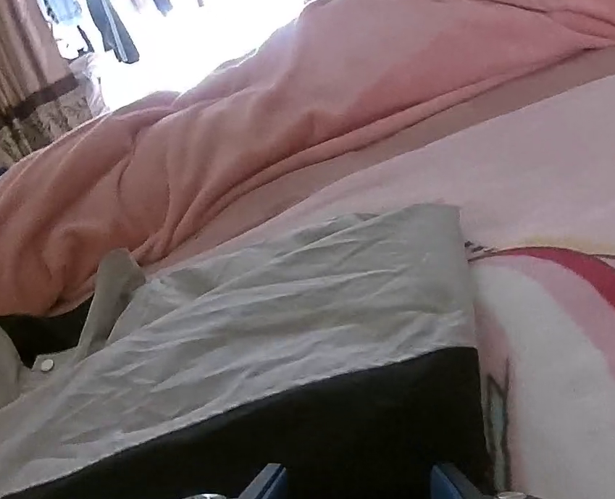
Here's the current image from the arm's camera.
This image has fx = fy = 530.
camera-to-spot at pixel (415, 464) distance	14.6cm
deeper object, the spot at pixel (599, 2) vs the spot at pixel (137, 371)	The spot at pixel (599, 2)
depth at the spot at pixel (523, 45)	52.6cm
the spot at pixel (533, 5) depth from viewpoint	52.7cm
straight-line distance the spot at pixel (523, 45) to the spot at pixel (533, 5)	5.8cm
